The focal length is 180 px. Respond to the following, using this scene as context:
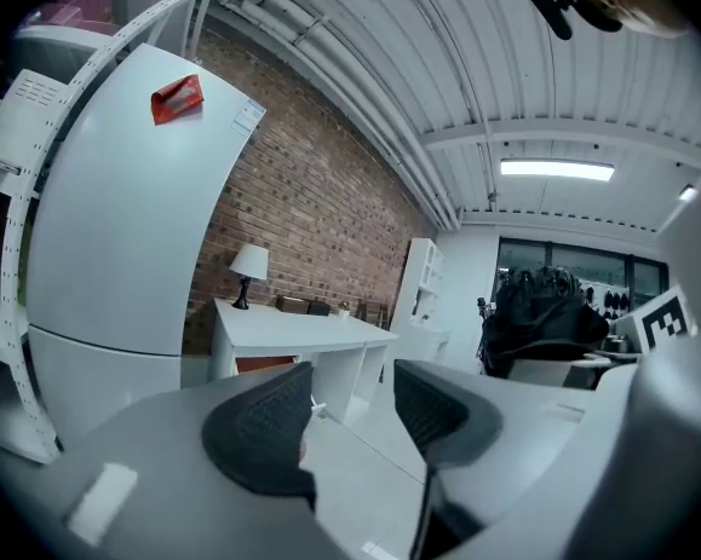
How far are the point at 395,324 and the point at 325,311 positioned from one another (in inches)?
50.49

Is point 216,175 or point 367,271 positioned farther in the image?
point 367,271

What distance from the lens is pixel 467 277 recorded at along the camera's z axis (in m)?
2.972

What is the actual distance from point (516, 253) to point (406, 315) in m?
2.608

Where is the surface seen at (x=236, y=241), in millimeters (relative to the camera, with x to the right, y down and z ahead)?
(-699, -234, 1013)

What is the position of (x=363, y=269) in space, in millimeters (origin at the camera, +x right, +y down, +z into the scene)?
(140, -116, 1921)

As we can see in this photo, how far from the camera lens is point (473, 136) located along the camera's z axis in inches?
51.43

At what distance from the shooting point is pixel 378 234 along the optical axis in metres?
2.005

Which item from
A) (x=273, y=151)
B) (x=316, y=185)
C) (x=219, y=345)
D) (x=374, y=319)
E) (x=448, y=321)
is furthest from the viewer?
(x=448, y=321)

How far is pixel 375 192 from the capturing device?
1.866 metres

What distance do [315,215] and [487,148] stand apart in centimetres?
214.8

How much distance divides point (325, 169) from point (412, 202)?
5.320 ft

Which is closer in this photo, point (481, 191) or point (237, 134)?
point (237, 134)

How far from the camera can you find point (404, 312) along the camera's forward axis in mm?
2333

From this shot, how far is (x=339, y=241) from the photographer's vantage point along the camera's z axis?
1.619 m

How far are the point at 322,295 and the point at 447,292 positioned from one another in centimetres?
257.5

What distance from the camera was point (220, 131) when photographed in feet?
1.243

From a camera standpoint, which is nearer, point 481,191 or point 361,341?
point 361,341

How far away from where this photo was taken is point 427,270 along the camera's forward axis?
243.6cm

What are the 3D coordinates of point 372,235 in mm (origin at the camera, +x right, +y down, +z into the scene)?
(234, -487, 1931)

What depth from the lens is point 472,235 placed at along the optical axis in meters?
3.034

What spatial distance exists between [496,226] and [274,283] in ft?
12.360

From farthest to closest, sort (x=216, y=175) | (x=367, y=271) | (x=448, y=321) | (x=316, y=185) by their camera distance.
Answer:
1. (x=448, y=321)
2. (x=367, y=271)
3. (x=316, y=185)
4. (x=216, y=175)
